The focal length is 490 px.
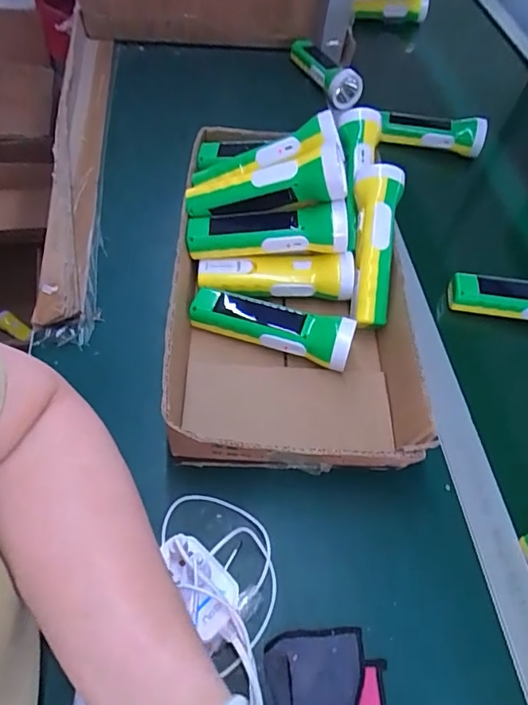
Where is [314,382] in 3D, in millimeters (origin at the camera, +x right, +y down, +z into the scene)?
(52, 31, 497)

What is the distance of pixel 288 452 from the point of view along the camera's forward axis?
1.207 feet

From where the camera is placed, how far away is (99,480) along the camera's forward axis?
279mm

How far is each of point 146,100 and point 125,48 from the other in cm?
8.7

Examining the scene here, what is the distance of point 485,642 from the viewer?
380 millimetres

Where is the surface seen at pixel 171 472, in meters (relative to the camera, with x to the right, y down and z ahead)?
(-0.081, 0.106, 0.427)

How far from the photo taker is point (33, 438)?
280 mm

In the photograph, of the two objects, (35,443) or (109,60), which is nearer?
(35,443)

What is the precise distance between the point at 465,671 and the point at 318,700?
123mm

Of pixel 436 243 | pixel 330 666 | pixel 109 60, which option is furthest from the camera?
pixel 436 243

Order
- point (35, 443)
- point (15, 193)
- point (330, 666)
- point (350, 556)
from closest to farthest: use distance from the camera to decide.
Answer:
point (35, 443) < point (330, 666) < point (350, 556) < point (15, 193)

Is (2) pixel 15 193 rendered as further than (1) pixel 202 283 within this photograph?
Yes

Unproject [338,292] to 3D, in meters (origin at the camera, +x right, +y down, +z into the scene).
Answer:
(0.081, -0.065, 0.533)

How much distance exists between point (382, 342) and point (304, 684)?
0.309 metres

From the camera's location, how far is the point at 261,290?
52.9 centimetres

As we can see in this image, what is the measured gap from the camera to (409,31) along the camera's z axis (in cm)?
113.5

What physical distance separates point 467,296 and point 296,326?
21.6 cm

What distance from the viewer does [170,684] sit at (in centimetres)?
22.5

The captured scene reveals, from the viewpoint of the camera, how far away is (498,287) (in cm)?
57.0

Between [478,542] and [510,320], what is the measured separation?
28.2cm

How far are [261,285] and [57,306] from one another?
8.28 inches

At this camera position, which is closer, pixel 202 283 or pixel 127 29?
pixel 202 283

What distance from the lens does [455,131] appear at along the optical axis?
2.507ft
